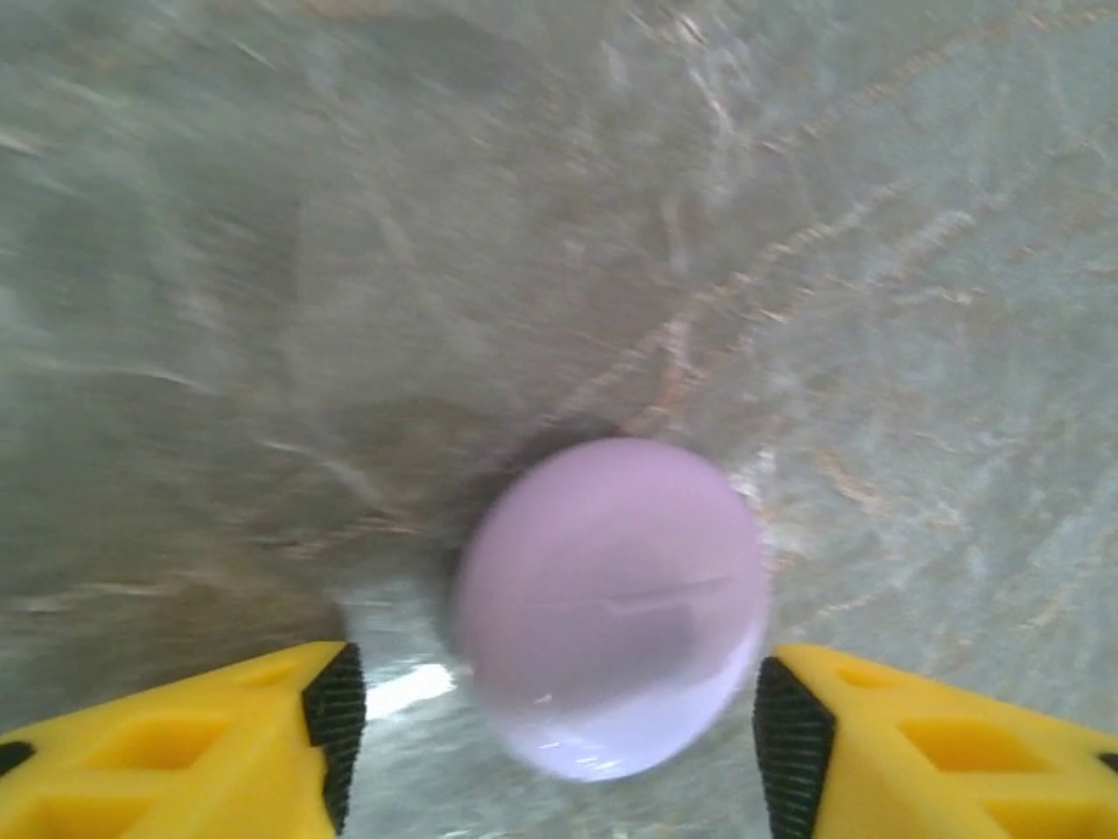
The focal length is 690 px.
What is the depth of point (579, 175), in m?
0.096
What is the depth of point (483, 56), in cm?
8.6
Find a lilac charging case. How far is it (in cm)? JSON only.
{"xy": [612, 593], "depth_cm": 8.8}
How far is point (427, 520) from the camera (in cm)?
9.6
